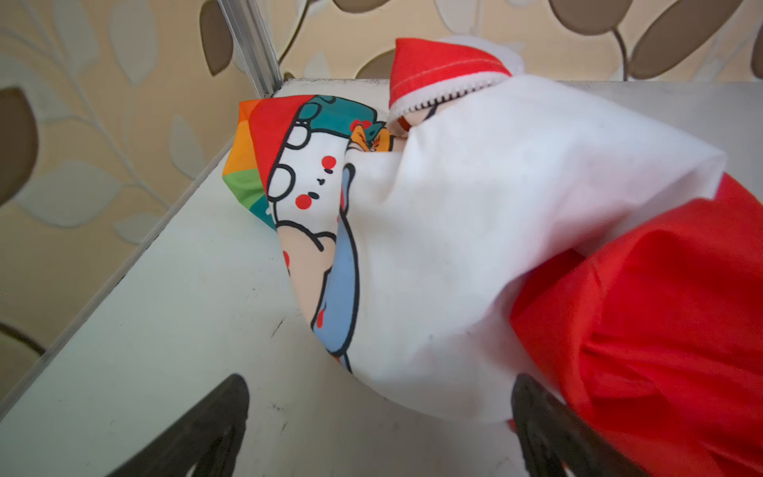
Wrist-cam up/down from the gripper axis toward the cloth seen at x=637, y=323	up
left or right from the fingertips to the cloth seen at x=637, y=323	right
forward reach from the gripper tips to the cloth seen at x=637, y=323 (mm)	15
